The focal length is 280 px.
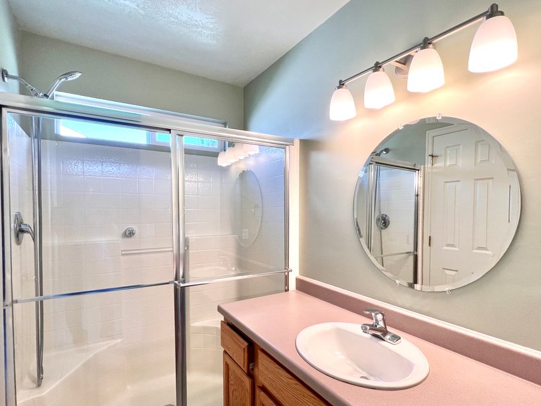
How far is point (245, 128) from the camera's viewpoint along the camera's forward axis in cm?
269

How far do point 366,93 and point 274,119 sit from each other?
1005 mm

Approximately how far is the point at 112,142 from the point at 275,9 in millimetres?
1200

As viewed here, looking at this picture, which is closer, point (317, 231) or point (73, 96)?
point (317, 231)

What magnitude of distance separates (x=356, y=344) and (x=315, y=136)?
3.99ft

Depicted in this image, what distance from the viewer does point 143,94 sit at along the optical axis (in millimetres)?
2299

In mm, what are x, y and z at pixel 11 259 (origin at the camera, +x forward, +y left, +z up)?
(1312, 1123, -252)

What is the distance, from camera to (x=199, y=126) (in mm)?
1653

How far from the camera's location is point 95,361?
1.75 meters

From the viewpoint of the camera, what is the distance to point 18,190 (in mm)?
1376

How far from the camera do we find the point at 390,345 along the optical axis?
103 cm

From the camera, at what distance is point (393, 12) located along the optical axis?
1335mm

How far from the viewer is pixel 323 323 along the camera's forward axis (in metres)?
1.25

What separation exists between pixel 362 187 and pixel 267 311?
804 mm

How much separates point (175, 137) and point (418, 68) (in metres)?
1.23

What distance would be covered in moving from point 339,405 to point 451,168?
36.7 inches

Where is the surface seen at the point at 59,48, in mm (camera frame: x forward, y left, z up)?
(2064, 1381, 1005)

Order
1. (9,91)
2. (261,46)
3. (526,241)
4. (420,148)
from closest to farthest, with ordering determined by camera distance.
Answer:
(526,241)
(420,148)
(9,91)
(261,46)

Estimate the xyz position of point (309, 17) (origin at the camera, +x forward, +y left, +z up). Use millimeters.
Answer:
(1726, -238, 1071)

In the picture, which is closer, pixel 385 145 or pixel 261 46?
pixel 385 145

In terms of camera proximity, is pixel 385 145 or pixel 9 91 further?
pixel 9 91

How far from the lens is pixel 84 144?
1.70 metres

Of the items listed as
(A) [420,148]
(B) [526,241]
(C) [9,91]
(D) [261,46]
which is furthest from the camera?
(D) [261,46]
